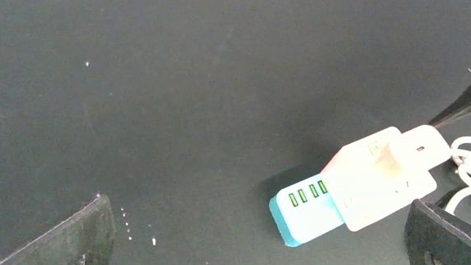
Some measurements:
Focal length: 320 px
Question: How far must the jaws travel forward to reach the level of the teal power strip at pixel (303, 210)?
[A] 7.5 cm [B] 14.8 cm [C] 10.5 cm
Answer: B

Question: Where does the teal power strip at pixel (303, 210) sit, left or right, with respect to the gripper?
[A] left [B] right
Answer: B

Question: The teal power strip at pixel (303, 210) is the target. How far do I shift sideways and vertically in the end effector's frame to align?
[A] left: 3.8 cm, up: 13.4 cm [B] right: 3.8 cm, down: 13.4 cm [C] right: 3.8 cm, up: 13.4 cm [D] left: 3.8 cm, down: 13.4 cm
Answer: B

